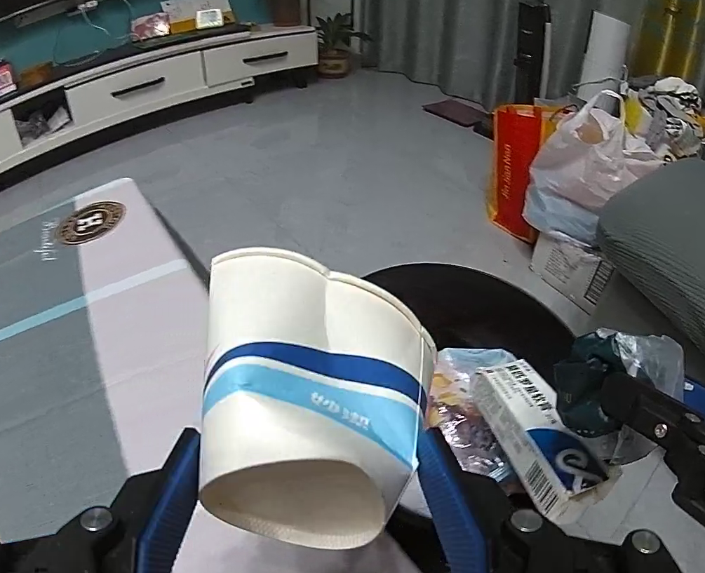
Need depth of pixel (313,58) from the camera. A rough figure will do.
194 cm
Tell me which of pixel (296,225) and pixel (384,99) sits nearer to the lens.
pixel (296,225)
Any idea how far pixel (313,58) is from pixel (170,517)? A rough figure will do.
222 cm
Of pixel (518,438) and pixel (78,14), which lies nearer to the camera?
pixel (518,438)
